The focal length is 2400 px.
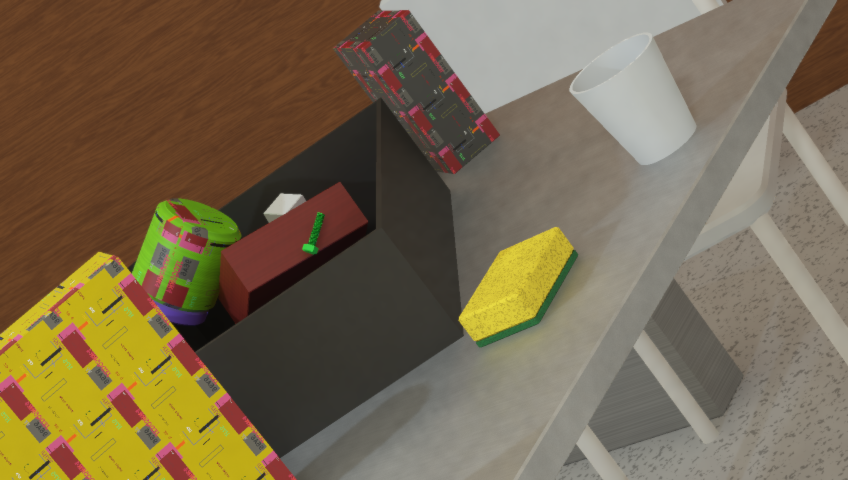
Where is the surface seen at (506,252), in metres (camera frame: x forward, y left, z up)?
(2.039, -0.070, -0.011)

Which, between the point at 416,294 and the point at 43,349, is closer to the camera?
the point at 43,349

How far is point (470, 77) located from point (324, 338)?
4.860 ft

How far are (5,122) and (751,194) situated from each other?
2276 mm

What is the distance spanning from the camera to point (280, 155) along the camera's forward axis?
15.932 feet

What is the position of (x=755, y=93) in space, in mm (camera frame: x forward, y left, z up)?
(2099, -290, 128)

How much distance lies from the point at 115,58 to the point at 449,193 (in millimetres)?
2530

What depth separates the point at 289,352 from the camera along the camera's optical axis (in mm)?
2037

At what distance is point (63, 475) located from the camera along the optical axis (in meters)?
1.653

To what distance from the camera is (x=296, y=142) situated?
4.836 m

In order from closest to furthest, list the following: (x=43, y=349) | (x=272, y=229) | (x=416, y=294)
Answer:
(x=43, y=349) → (x=416, y=294) → (x=272, y=229)

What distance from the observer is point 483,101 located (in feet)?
11.435

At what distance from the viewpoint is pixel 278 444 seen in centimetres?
206.5

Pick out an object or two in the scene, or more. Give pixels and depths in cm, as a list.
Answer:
- jar [184,258]: 227.8 cm

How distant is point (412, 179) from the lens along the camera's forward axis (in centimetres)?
226.2

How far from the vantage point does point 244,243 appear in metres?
2.238

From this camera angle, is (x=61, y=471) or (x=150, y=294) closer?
(x=61, y=471)

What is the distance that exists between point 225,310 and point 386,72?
29.3cm
